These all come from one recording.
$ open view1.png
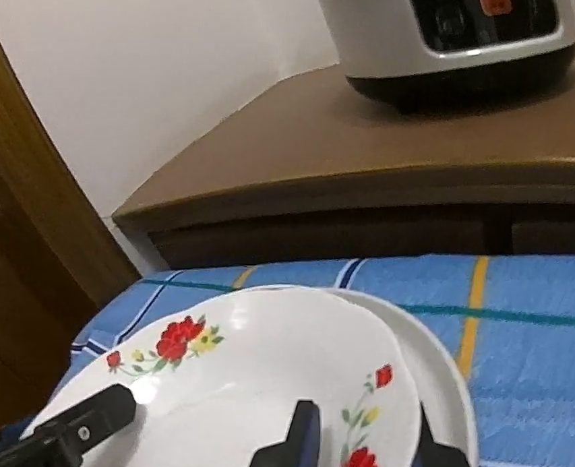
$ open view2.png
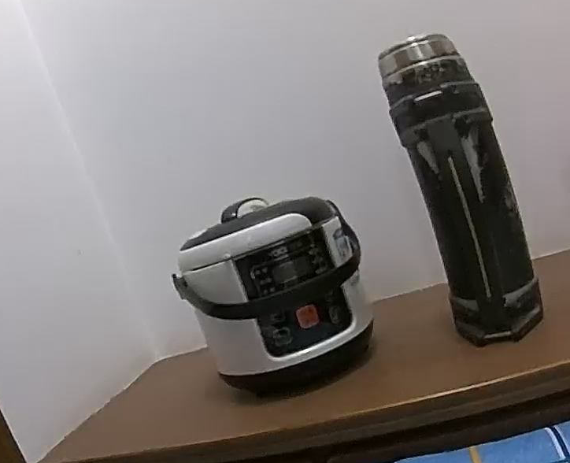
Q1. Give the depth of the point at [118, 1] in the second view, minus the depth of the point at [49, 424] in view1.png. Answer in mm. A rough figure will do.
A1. 719

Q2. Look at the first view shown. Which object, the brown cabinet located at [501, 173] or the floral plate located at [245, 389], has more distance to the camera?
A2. brown cabinet

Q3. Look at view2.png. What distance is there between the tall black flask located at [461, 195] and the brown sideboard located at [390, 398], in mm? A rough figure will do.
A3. 210

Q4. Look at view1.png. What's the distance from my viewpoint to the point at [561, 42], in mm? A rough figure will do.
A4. 227

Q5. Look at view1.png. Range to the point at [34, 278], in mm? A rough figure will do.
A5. 461

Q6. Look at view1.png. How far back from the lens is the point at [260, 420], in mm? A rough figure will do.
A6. 153

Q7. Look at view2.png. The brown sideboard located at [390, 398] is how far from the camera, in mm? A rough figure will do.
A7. 442

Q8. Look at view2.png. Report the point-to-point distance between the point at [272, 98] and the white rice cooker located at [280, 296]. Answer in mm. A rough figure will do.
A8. 433

